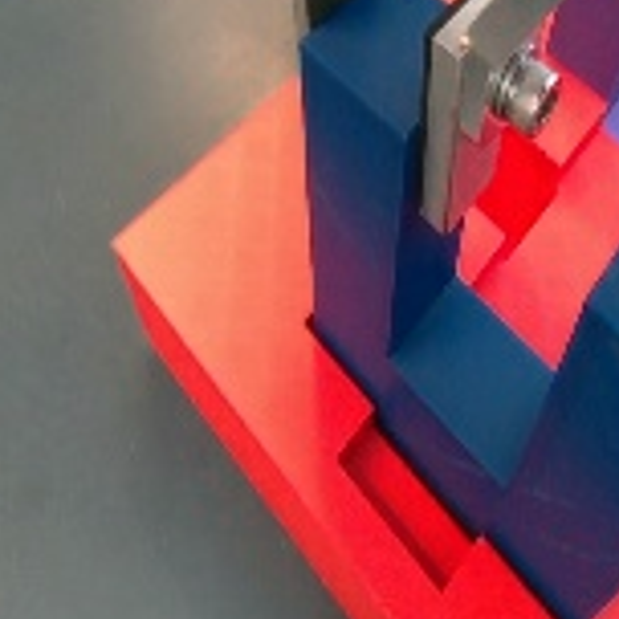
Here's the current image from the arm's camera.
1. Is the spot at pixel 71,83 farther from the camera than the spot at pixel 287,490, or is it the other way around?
the spot at pixel 71,83
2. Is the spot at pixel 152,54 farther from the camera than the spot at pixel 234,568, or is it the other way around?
the spot at pixel 152,54
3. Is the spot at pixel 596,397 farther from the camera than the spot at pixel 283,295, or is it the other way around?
the spot at pixel 283,295
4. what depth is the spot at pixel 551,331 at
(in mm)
211 millimeters
